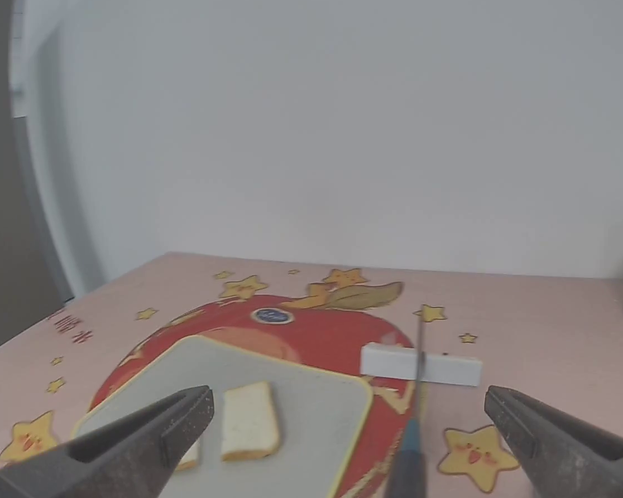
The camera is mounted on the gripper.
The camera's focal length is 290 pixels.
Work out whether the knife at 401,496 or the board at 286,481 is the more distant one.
the board

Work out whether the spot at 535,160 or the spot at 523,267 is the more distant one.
the spot at 523,267

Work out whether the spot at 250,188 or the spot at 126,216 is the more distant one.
the spot at 126,216

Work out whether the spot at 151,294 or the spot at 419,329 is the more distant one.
the spot at 151,294

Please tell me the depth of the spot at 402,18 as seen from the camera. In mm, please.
roughly 349 mm

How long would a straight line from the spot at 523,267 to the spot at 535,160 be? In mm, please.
roughly 177 mm

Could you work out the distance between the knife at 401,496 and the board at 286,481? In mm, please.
roughly 103 mm

